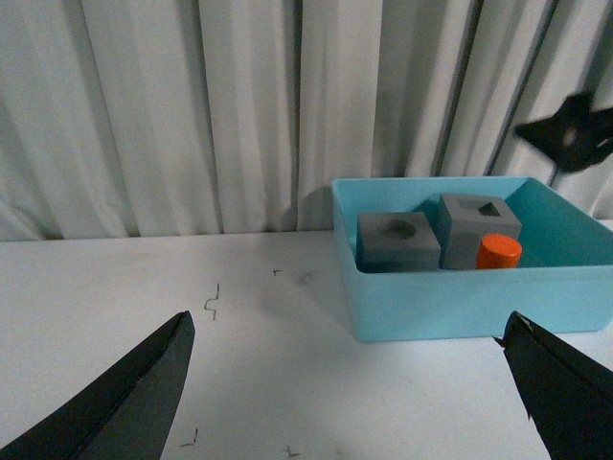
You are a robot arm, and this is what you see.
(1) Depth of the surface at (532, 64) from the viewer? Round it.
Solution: 53 cm from the camera.
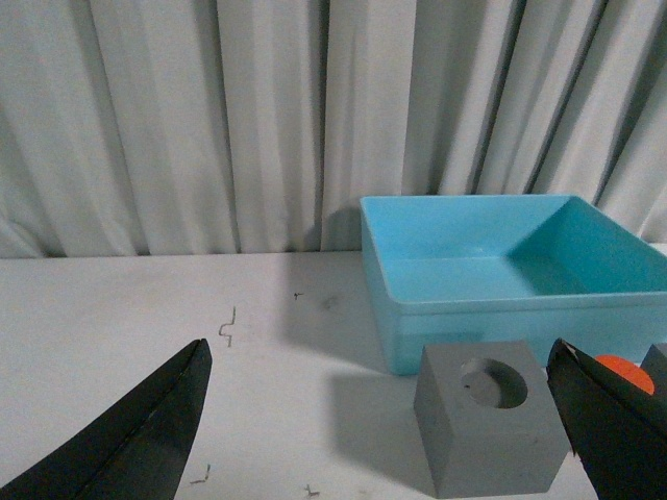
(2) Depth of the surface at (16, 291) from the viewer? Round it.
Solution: 55 cm from the camera.
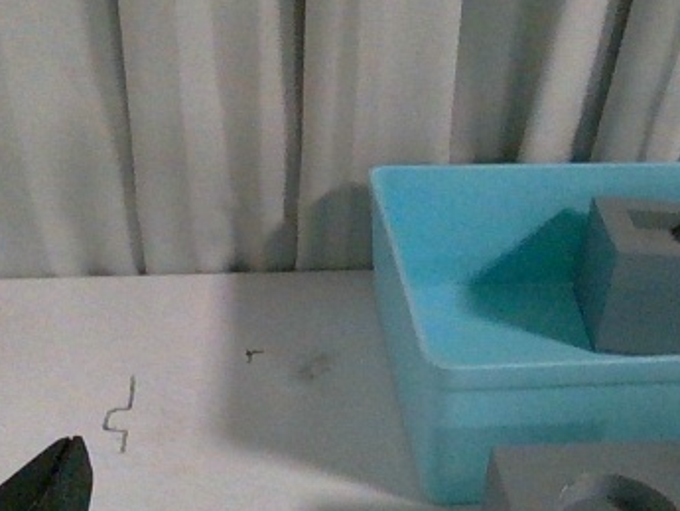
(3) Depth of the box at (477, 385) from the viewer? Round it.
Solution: 38 cm from the camera.
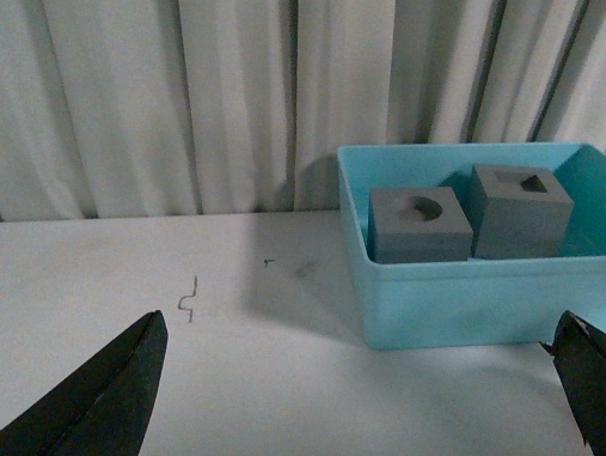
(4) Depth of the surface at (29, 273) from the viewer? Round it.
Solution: 54 cm from the camera.
